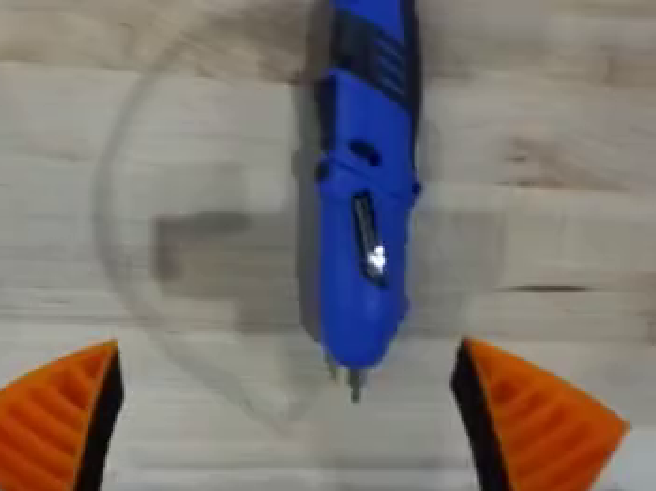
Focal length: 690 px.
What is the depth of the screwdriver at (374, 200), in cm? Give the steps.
Physical size: about 5.0 cm
Endpoints: (316, 200), (414, 200)
Size in pixels = 414 - 316 = 98 px
Distance from the camera = focal length * physical size / size in pixels = 690 * 5.0 / 98 = 35.2 cm
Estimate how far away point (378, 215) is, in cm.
34.2
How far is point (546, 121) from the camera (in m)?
0.378
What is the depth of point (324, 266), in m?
0.356
